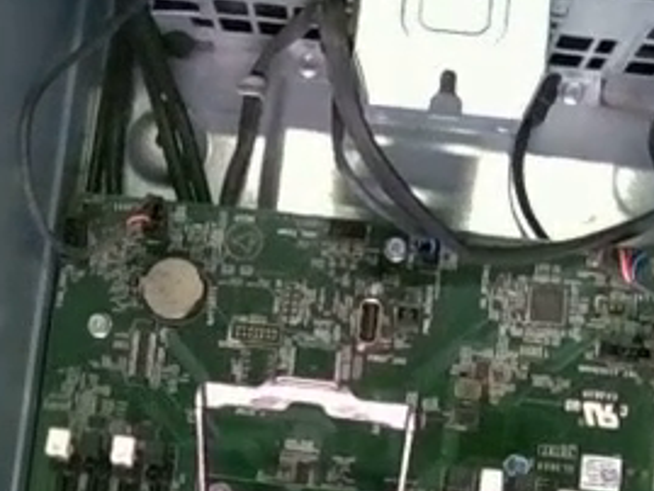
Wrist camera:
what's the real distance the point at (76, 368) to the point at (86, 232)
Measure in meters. about 0.045 meters
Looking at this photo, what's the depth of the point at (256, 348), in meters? about 0.317 meters
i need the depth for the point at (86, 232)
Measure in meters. about 0.327 meters
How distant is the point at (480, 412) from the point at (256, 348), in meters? about 0.076 meters
